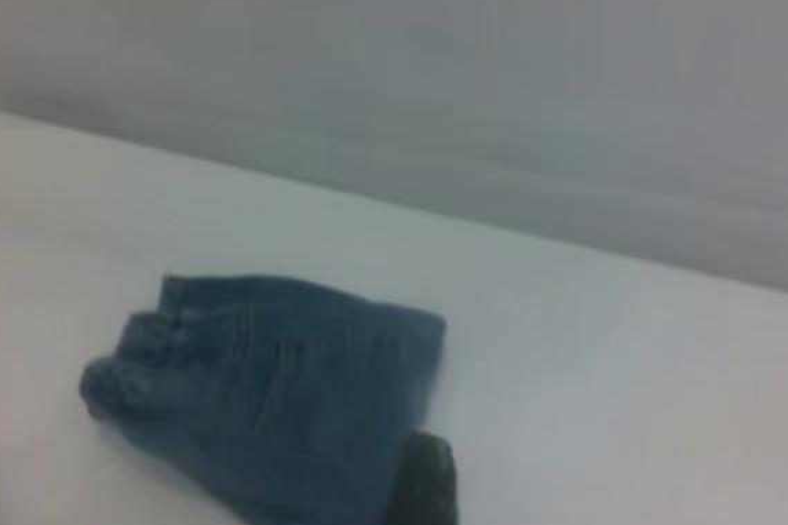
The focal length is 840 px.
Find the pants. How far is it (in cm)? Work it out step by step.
Location: (283, 396)
Endpoints: (132, 316), (403, 439)
Apparent span = √((403 − 132)² + (439 − 316)²) = 298 px
True span ≈ 24.6 cm
Depth = focal length × true span ÷ apparent span = 840 × 24.6 ÷ 298 = 69.3 cm
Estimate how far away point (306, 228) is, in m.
0.892
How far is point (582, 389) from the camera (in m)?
0.721
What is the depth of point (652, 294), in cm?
80.6
